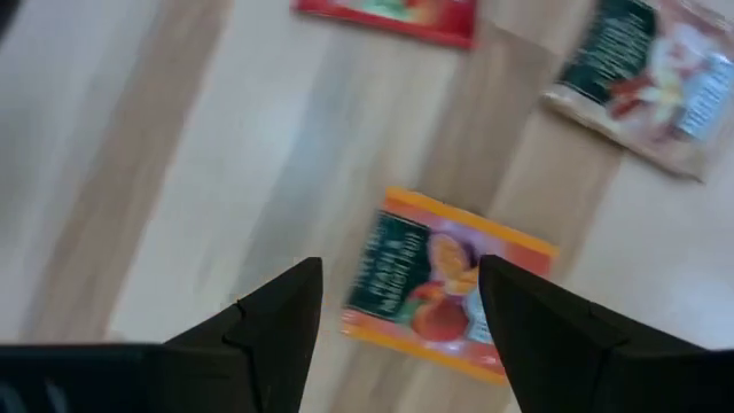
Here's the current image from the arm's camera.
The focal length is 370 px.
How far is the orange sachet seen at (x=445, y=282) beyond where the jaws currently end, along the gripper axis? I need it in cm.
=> 4.4
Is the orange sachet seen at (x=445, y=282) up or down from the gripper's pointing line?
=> down
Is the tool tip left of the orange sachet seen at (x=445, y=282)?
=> Yes
